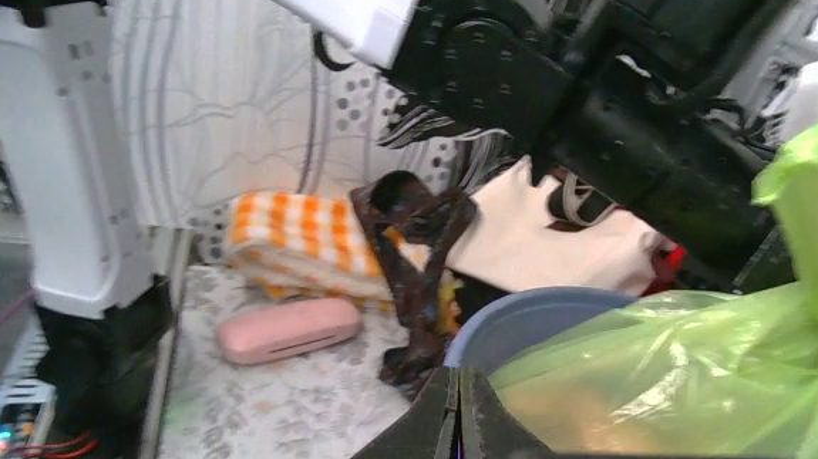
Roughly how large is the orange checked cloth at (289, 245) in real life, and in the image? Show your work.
Physical size ≈ 17.2 cm
Opposite edges: (225, 239), (374, 254)
Size in the image = √((374 - 225)² + (254 - 239)²) = 150 px
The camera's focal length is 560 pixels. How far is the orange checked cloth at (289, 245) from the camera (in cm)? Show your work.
Depth = focal length × physical size / size in the image = 560 × 17.2 / 150 = 64.2 cm
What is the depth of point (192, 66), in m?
0.633
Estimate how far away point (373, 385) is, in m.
0.620
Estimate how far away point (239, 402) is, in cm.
55.2
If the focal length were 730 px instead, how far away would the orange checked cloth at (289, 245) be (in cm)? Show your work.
Depth = focal length × physical size / size in the image = 730 × 17.2 / 150 = 83.7 cm
